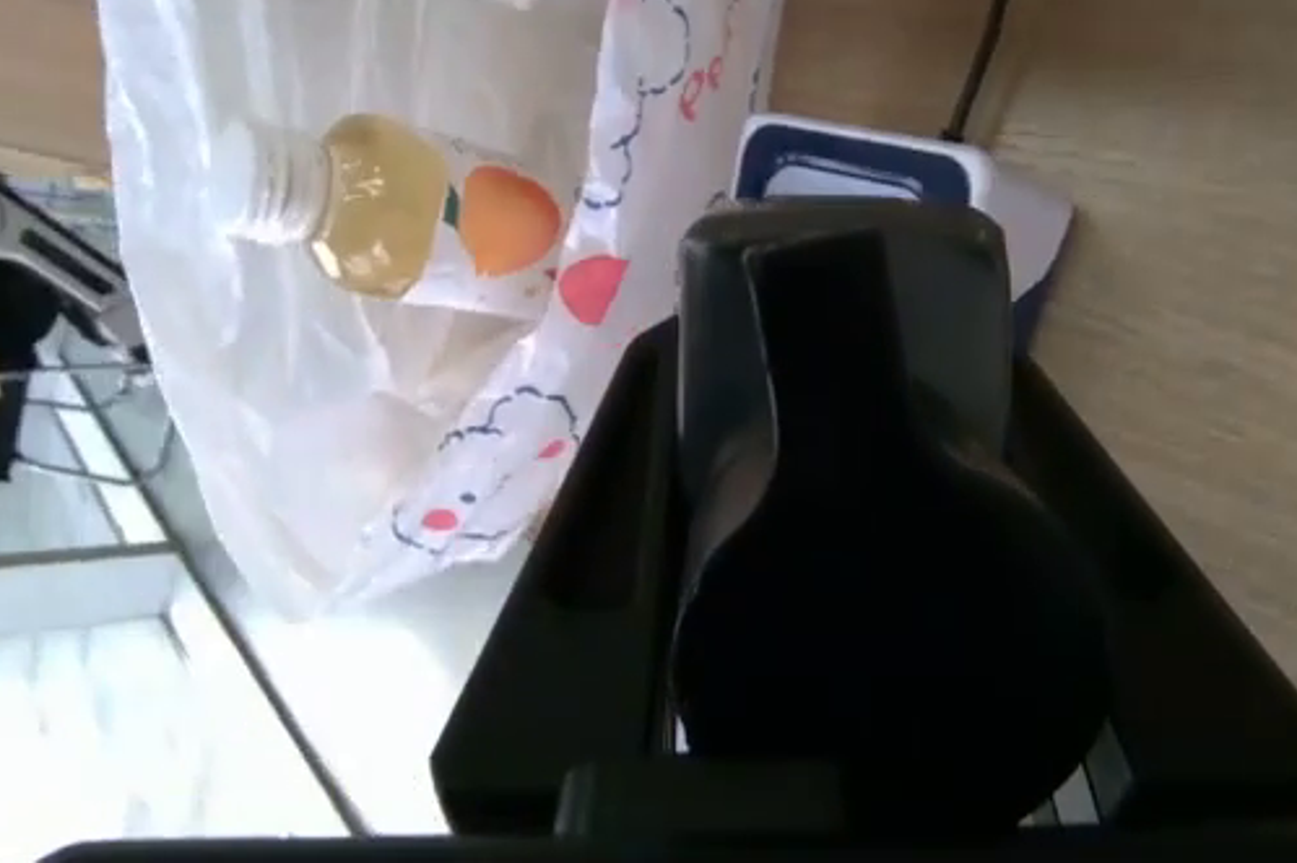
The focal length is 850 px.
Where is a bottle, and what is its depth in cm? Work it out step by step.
Pixel: (419, 214)
Endpoints: (359, 293), (409, 128)
Size in the image = sqrt((409 - 359)**2 + (293 - 128)**2) = 172 px
Actual size ~ 6.0 cm
Distance = focal length * actual size / size in the image = 850 * 6.0 / 172 = 29.7 cm
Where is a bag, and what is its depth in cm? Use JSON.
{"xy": [385, 419], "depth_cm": 39.5}
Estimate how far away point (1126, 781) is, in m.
0.068
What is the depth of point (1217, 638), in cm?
8.0
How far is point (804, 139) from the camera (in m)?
0.267
